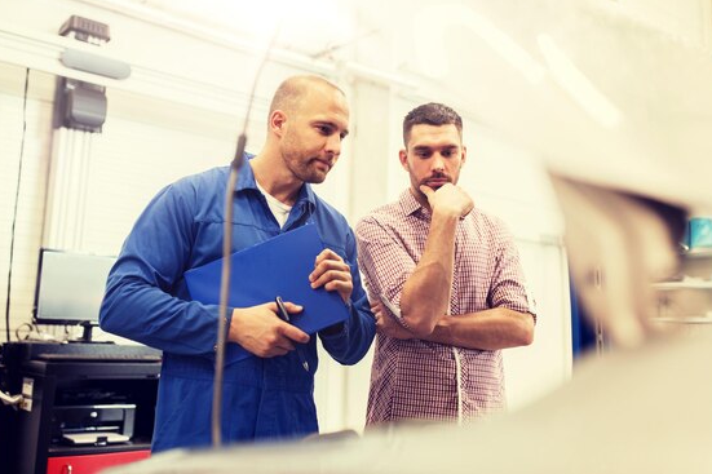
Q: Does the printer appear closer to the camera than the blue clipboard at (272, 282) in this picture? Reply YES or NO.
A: NO.
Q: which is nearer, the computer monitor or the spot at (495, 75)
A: The spot at (495, 75).
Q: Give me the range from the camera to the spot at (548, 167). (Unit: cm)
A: 154 centimeters.
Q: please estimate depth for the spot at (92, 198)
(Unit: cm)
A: 513 centimeters.
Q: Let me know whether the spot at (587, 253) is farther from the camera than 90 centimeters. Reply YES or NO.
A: YES.
